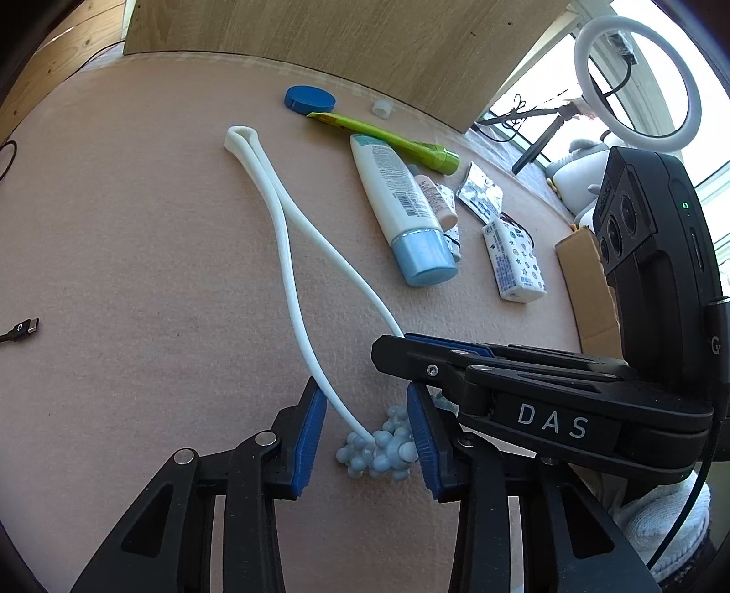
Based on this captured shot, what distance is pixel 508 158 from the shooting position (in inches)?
16.27

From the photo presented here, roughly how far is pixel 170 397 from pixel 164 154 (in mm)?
164

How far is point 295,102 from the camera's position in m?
0.199

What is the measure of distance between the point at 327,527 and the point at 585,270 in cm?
39.7

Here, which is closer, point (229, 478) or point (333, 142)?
point (229, 478)

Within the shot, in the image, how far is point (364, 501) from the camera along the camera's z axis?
12.4cm

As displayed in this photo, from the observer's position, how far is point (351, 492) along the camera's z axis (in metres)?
0.124

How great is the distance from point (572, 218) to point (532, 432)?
0.664m

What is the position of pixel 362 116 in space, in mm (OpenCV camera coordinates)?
(-5, -209, 249)

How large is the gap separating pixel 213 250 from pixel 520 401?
0.515 feet

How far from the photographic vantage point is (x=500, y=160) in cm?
38.8

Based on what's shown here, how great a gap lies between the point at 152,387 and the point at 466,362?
138 mm

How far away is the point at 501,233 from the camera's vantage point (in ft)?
0.753

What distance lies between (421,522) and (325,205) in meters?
0.214

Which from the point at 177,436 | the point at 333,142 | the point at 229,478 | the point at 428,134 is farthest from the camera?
the point at 428,134

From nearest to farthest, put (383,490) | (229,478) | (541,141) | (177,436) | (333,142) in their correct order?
(229,478) → (177,436) → (383,490) → (333,142) → (541,141)

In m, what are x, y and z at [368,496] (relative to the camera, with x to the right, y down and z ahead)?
(0.001, 0.099, 0.126)

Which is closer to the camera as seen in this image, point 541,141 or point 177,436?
point 177,436

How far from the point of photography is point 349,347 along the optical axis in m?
0.153

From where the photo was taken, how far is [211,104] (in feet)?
0.562

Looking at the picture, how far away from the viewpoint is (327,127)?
0.712 feet

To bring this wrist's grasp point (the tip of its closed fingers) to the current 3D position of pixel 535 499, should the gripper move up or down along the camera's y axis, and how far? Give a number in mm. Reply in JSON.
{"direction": "down", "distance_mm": 18}

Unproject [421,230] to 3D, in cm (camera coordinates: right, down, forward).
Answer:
(3.5, -5.1, 17.2)

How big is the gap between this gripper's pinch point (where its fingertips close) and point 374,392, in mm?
22

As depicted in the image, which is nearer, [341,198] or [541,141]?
[341,198]

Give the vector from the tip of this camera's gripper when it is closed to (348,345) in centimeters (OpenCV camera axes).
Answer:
(-1.0, -1.6, 2.3)

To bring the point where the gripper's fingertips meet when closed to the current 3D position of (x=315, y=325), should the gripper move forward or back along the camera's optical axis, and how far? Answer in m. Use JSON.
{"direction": "forward", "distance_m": 0.019}
